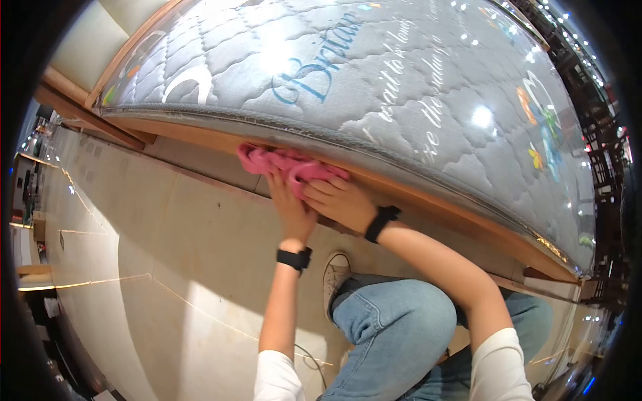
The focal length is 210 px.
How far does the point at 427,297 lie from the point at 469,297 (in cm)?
7.2

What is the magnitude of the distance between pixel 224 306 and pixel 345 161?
2.302 ft

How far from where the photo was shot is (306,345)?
63.5cm

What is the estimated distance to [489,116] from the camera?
0.838 feet

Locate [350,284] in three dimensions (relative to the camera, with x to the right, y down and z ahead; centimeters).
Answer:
(6.4, 18.4, 52.2)

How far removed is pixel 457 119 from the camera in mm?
250

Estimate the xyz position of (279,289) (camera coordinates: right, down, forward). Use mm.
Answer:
(-84, 133, 345)

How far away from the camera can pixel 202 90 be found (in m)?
0.256

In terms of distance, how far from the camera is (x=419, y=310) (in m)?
0.218

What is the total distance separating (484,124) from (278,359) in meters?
0.529

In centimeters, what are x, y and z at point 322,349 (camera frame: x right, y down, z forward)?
(-1.4, 49.2, 63.8)

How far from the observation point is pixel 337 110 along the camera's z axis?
24.6cm

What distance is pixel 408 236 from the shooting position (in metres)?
0.287

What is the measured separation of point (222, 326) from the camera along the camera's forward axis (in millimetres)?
663

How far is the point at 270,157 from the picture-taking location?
296 millimetres

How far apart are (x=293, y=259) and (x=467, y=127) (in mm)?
375
